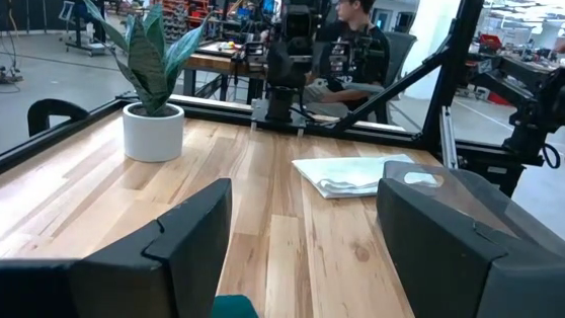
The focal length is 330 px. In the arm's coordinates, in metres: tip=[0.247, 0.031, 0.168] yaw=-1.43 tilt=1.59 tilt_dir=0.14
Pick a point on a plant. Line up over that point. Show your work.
Plant: at (148, 65)
Going straight down, the gripper lands: below the image
Error right in the image ≈ -0.204 m
Error up in the image ≈ 0.391 m
Image right, in the arm's axes = (cos(yaw), sin(yaw)) = (cos(-1.43), sin(-1.43)) = (0.140, -0.990)
Image up, in the arm's axes = (-sin(yaw), cos(yaw)) = (0.990, 0.140)
Move = error right × image right + error up × image up = -0.204 × (0.140, -0.990) + 0.391 × (0.990, 0.140) = (0.359, 0.257) m
Goal = tip + move = (0.247, 0.031) + (0.359, 0.257) = (0.606, 0.288) m
Distance to move = √(0.359² + 0.257²) = 0.442 m
Lined up before moving (within 0.02 m)? 0.442 ≥ 0.02, so no
